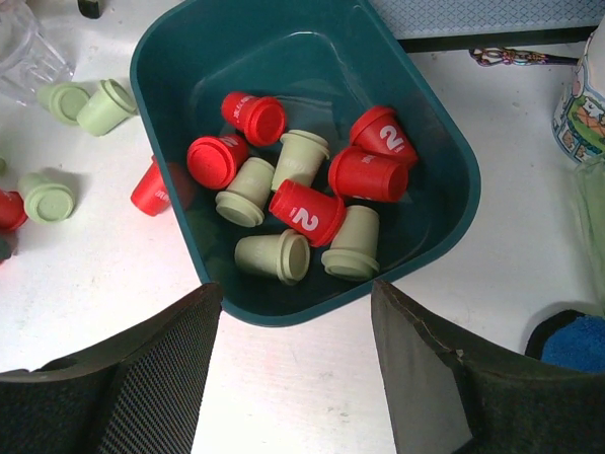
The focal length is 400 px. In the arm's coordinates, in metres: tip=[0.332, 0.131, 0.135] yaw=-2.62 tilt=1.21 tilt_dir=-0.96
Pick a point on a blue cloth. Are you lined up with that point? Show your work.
Blue cloth: at (583, 345)
Where the gripper would land if lowered vertically: (311, 317)
Gap right in the picture ~ 0.143 m
Gap up in the picture ~ -0.013 m
Picture right, in the arm's axes = (cos(yaw), sin(yaw)) = (cos(-2.62), sin(-2.62)) = (-0.867, -0.498)
Picture up, in the arm's axes = (-sin(yaw), cos(yaw)) = (0.498, -0.867)
Move = gap right * picture right + gap up * picture up = 0.143 * (-0.867, -0.498) + (-0.013) * (0.498, -0.867) = (-0.130, -0.060) m
Goal = tip + move = (0.332, 0.131) + (-0.130, -0.060) = (0.202, 0.071) m
Length of the move = sqrt((-0.130)**2 + (-0.060)**2) = 0.143 m
Lined up (within 0.02 m)? 0.143 >= 0.02, so no
